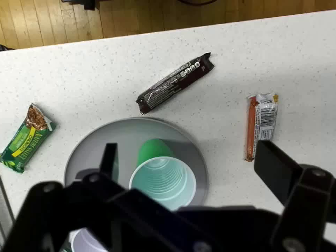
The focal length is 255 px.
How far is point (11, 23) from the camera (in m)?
1.206
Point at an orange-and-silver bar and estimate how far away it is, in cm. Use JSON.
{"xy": [252, 130], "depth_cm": 43.5}
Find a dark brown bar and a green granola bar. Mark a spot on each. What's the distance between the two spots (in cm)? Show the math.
Dark brown bar: pixel (175, 84), depth ≈ 40.0 cm
Green granola bar: pixel (26, 140), depth ≈ 43.2 cm
Difference in the image plane ≈ 26.3 cm
Depth difference = 43.2 − 40.0 = 3.2 cm
Distance = √(difference in the image plane² + depth difference²) = √(26.3² + 3.2²) = 26.5 cm
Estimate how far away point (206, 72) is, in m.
0.400
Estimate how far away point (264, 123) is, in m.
0.424
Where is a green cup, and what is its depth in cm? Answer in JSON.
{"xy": [154, 152], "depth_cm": 39.0}
